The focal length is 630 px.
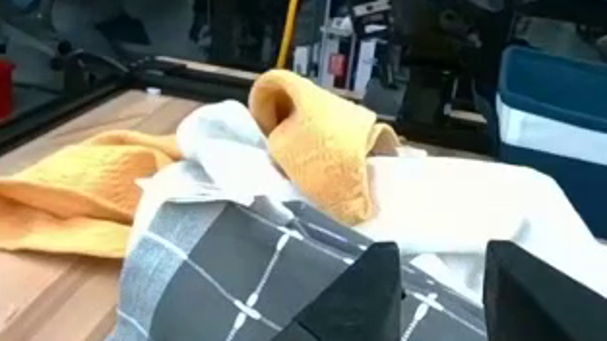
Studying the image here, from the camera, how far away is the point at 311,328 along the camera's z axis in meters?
0.07

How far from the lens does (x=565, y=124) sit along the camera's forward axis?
422 millimetres

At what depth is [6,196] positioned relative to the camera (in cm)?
43.7

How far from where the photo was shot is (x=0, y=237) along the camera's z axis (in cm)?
40.6

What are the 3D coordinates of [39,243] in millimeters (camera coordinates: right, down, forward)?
(-160, 45, 402)

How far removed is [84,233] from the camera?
41.7cm

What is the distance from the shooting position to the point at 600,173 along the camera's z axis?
42.7 centimetres

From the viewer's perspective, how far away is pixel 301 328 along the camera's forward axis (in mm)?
73

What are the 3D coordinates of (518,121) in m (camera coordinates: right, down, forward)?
(0.154, -0.035, 0.434)

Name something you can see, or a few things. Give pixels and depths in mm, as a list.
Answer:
- grey towel [227,314]: 266 mm

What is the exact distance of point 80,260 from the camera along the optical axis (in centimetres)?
39.6
